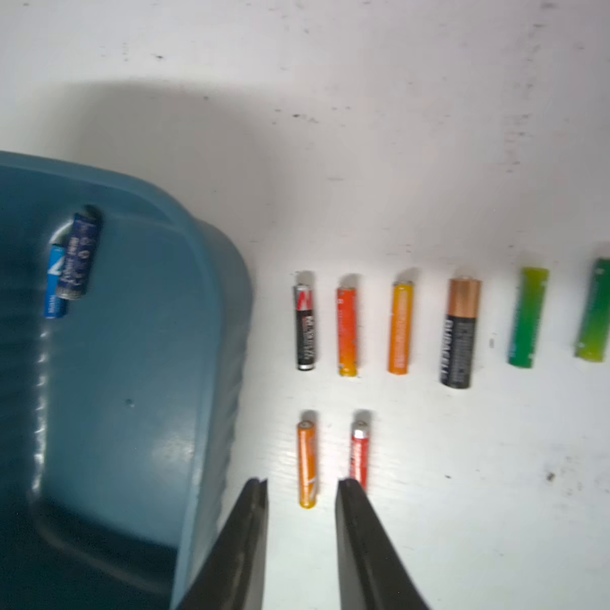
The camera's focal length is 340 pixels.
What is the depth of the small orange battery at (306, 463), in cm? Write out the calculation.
Actual size ~ 4.5 cm
Edge pixels: (306, 420), (308, 508)
Apparent size = sqrt((308 - 306)**2 + (508 - 420)**2) = 88 px
Depth = focal length * actual size / apparent size = 340 * 4.5 / 88 = 17.4 cm
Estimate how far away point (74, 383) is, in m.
0.221
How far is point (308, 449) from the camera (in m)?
0.184
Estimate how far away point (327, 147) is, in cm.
17.3
